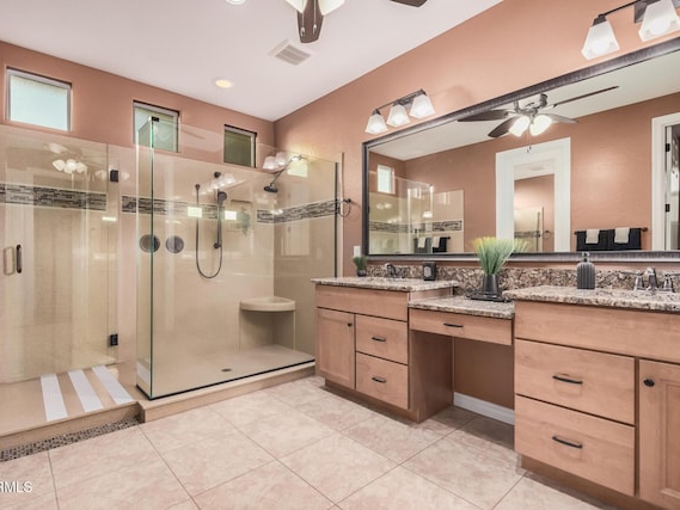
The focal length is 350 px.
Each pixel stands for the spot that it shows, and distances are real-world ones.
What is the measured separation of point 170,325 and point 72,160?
168 centimetres

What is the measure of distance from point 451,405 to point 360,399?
0.66m

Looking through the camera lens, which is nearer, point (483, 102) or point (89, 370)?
point (483, 102)

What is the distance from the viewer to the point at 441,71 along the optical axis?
8.65ft

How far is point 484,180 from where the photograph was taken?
243 centimetres

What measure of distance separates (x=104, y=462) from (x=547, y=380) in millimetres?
2266

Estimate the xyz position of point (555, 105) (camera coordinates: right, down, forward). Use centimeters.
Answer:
(127, -88, 209)

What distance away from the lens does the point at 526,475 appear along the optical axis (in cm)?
175

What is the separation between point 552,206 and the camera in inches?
82.8

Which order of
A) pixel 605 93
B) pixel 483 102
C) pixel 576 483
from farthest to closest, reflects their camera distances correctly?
pixel 483 102, pixel 605 93, pixel 576 483

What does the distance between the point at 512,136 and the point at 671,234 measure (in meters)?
1.00

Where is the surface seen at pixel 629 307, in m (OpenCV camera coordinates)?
(1.14, 0.21, 1.41)

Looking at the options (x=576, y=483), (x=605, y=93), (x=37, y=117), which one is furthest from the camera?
(x=37, y=117)

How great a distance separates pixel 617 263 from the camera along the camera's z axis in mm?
1894

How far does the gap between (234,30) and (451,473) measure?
319cm

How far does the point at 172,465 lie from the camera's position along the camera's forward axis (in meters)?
1.79

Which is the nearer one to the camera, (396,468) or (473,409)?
(396,468)

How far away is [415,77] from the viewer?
2.81m

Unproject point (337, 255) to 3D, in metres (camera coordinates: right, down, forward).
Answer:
(-0.03, 0.00, 3.46)

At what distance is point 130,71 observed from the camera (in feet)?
10.2

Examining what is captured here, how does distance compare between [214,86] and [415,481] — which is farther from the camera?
[214,86]

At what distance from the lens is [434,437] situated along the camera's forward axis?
212 cm

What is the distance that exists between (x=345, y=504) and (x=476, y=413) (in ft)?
4.28
